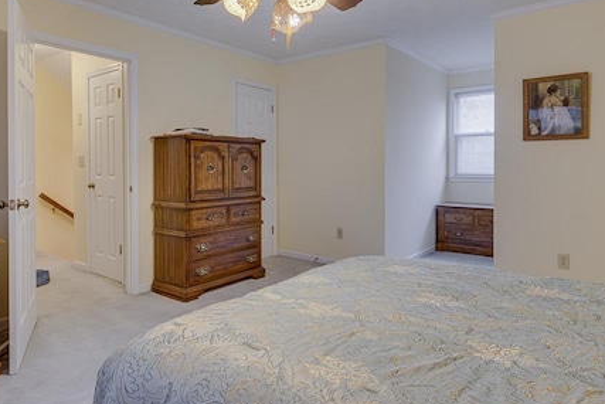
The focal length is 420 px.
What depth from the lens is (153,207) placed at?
3.78 meters

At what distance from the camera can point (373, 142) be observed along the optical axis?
14.6ft

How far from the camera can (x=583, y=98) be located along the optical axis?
10.9 ft

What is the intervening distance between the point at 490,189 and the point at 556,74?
241 centimetres

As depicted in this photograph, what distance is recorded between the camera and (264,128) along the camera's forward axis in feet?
16.4

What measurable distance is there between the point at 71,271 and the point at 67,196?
1.16m

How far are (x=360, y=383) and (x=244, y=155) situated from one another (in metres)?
3.30

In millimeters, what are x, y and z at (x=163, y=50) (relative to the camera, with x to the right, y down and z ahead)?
(-1304, -1422, 3741)

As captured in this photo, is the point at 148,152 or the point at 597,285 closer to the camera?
the point at 597,285

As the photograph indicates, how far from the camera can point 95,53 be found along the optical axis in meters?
3.20

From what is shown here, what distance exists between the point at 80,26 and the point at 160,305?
90.6 inches

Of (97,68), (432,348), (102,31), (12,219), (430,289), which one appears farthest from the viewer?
(97,68)

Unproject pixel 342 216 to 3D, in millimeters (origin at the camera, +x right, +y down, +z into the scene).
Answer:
(426, 143, 4718)

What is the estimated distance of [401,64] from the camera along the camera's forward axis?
15.2ft

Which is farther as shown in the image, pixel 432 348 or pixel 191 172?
pixel 191 172

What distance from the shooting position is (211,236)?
372cm

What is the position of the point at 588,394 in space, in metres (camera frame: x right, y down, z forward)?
(0.59, 0.40, 0.95)

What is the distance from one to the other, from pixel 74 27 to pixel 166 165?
1309 millimetres

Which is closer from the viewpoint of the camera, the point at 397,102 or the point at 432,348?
the point at 432,348

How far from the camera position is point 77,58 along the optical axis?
4.21 metres

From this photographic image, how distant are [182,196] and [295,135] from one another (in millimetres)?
1917

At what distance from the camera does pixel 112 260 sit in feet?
13.2

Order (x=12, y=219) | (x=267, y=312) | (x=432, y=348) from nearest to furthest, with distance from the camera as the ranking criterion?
(x=432, y=348), (x=267, y=312), (x=12, y=219)
